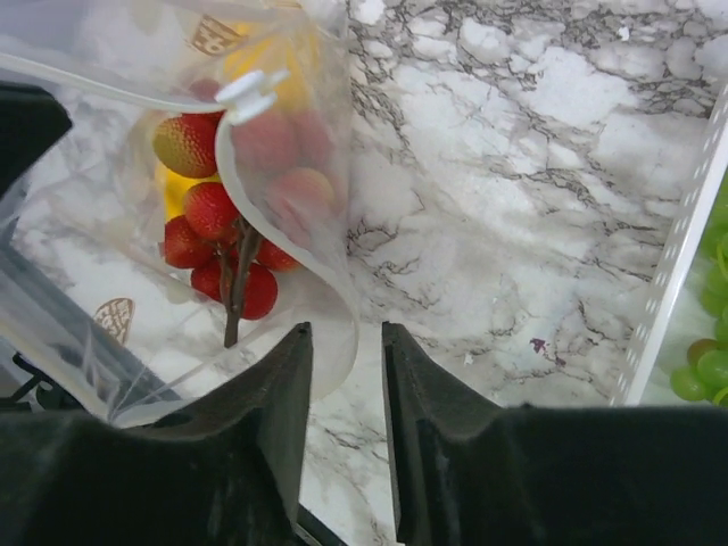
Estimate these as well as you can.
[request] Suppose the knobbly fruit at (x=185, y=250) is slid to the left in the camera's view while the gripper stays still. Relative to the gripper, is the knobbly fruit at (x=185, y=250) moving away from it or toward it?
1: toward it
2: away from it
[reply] 2
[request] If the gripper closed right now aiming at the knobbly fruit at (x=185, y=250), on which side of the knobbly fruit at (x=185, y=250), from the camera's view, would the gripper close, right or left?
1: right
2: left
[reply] 1
